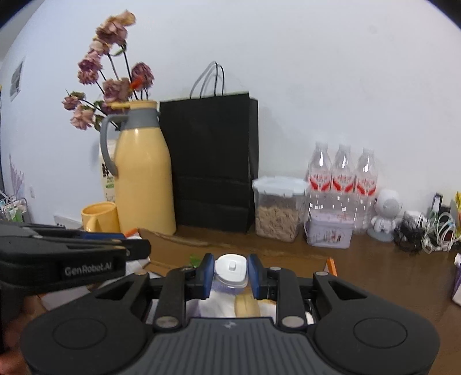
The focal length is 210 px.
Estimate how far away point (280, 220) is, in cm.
45.7
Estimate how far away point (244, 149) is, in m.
0.452
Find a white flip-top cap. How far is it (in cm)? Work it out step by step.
Location: (229, 266)
Endpoints: (231, 253), (231, 287)
Size in pixels = 287 - 253 = 34 px
Actual size ~ 2.3 cm
Distance from the camera = focal length * actual size / size in pixels = 210 * 2.3 / 34 = 14.2 cm
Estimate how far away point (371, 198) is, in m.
0.452
